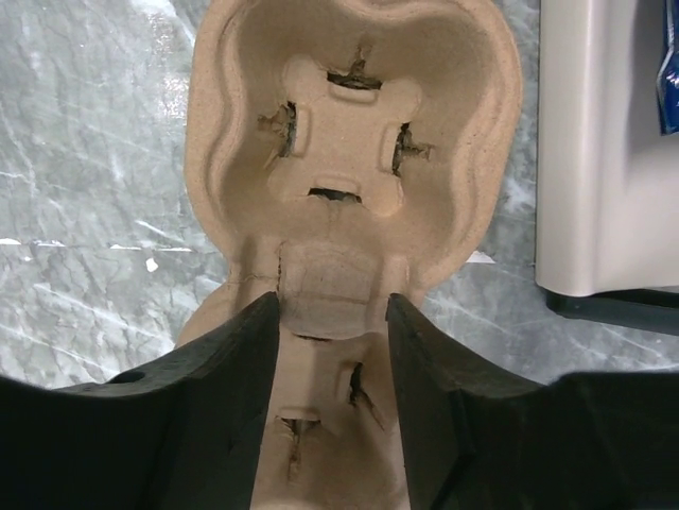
Compare the depth of the point at (x=273, y=418) and the point at (x=222, y=30); which is closer to the camera? Answer: point at (x=222, y=30)
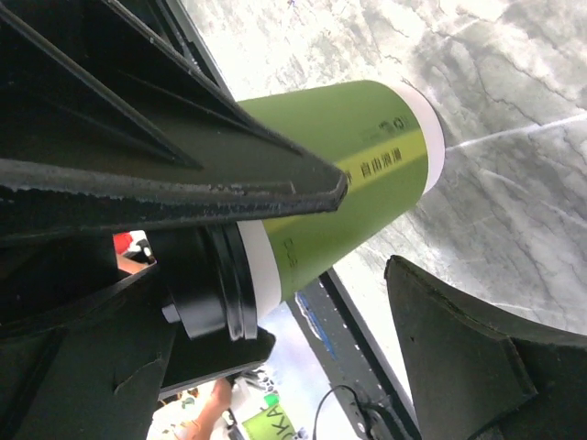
Compare the depth of the point at (x=526, y=297) and the point at (x=115, y=170); which is closer to the camera? Answer: point at (x=115, y=170)
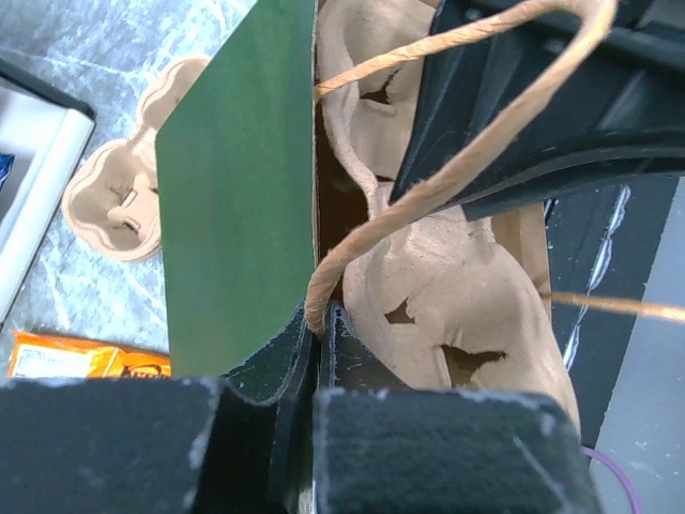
Compare the depth of the point at (x=82, y=126) and the point at (x=260, y=88); which is closer to the camera? Answer: point at (x=260, y=88)
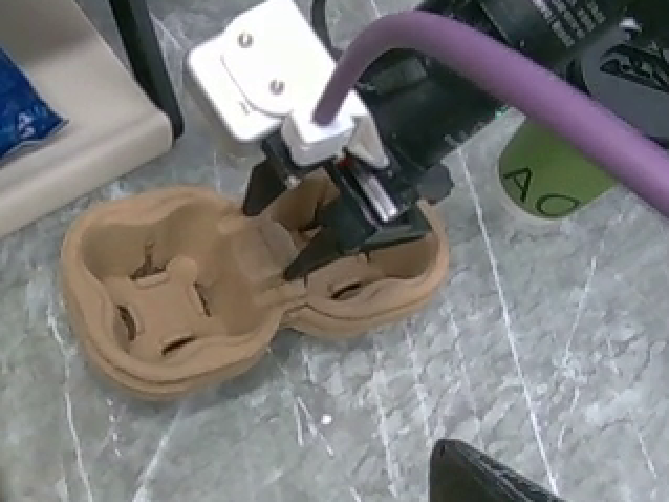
Compare the depth of the point at (x=487, y=475) and the point at (x=68, y=330); which is closer to the camera? Answer: point at (x=487, y=475)
